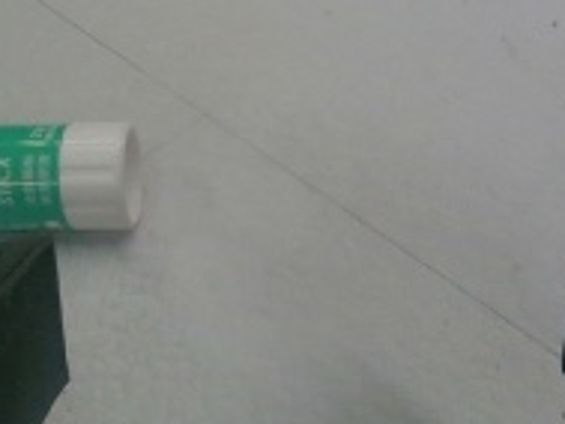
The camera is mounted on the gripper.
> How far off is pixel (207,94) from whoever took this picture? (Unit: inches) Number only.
7.5
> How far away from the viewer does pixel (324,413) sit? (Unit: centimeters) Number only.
13.4
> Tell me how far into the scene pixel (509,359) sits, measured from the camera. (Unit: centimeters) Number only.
14.2
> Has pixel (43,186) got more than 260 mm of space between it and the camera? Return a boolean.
false
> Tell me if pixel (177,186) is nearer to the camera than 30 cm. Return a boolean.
true
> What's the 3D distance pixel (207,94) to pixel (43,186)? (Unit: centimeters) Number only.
6.5
